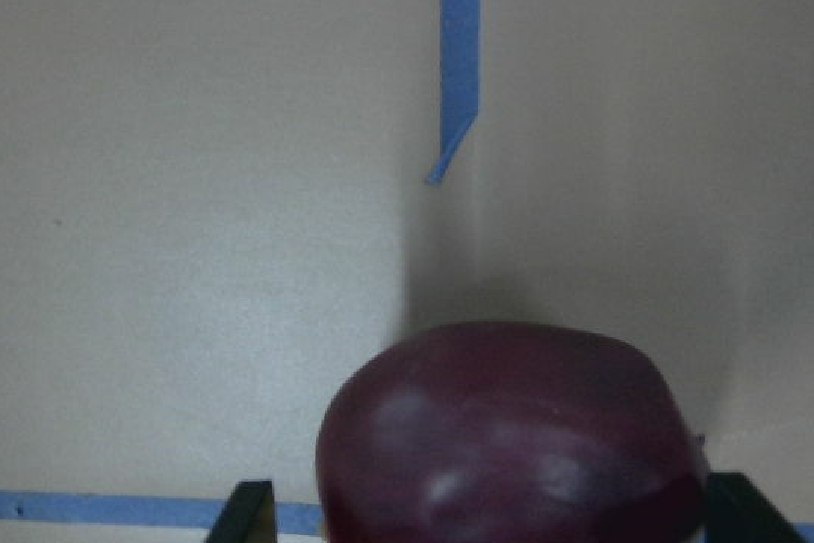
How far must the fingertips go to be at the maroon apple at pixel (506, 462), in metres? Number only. 0.025
